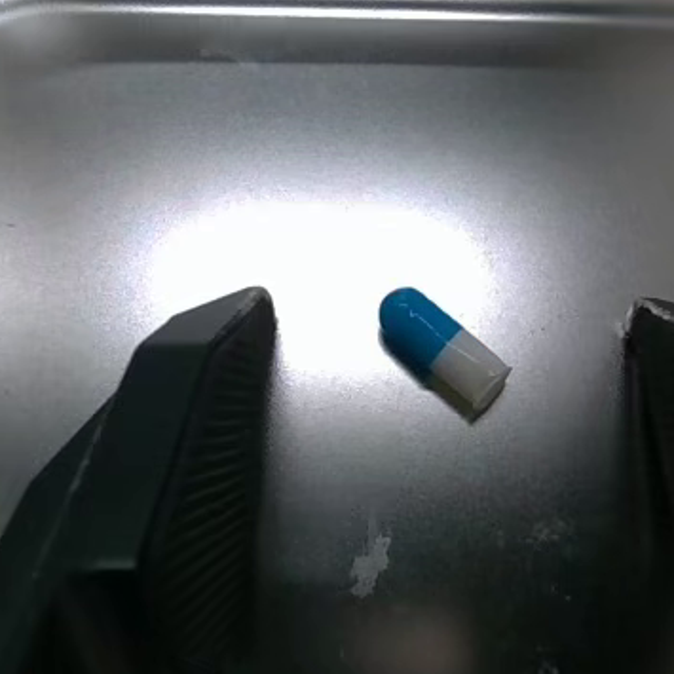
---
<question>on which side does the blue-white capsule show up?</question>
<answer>Right</answer>
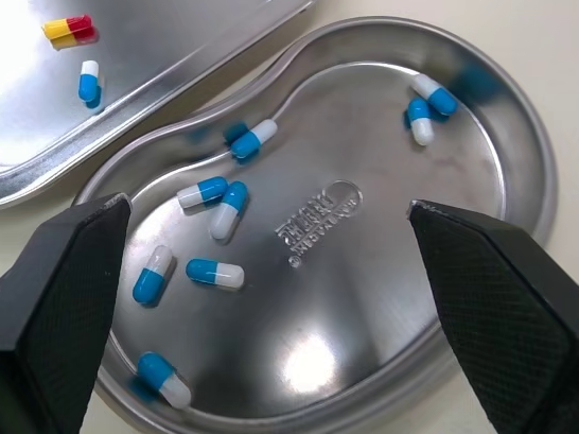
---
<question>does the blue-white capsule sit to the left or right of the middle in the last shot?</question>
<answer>Left</answer>
